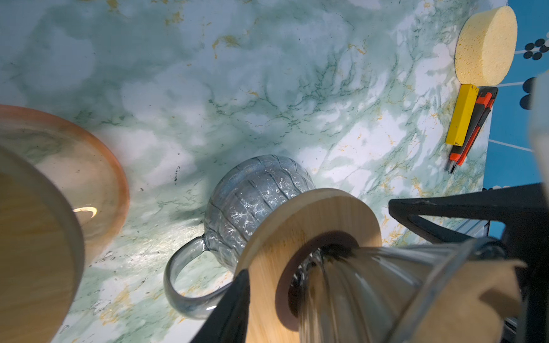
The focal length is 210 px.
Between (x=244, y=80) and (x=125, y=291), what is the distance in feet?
0.629

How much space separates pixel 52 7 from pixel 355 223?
0.704ft

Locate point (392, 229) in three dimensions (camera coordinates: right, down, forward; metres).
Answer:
(0.189, 0.086, 0.325)

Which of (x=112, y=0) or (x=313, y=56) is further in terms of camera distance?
(x=313, y=56)

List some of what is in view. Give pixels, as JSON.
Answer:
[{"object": "filter", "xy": [465, 298]}]

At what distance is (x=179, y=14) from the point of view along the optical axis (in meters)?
0.153

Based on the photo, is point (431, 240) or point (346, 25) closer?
point (431, 240)

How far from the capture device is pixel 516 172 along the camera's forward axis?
40.4 cm

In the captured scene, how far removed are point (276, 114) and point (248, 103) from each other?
2.9 cm

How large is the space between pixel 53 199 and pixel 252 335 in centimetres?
10.0

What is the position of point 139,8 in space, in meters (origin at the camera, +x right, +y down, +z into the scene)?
(-0.090, -0.102, 0.145)

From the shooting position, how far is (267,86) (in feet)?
0.625

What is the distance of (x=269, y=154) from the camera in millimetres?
209

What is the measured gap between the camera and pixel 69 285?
3.34 inches

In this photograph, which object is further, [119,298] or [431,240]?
[119,298]

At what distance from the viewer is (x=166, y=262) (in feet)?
0.650

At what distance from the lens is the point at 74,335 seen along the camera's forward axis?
0.186 meters

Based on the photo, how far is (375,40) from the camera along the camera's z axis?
0.221 meters
